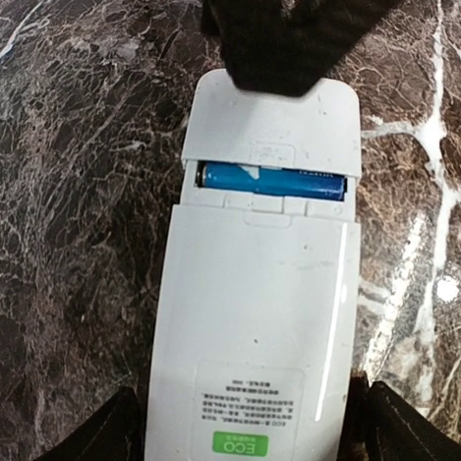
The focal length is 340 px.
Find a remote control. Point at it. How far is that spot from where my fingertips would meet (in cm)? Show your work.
Where the fingertips would meet: pixel (253, 405), depth ≈ 9.2 cm
Remote control: pixel (254, 314), depth ≈ 8.6 cm
Ahead = object depth − fingertip depth = 8.6 − 9.2 = -0.6 cm
Right of the fingertips ≈ 0.0 cm
Down from the fingertips ≈ -3.1 cm
Total distance = √(ahead² + right² + down²) = √((-0.6)² + 0.0² + (-3.1)²) = 3.2 cm
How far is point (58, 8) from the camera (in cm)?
14.2
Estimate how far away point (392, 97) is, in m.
0.120
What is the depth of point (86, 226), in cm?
11.1
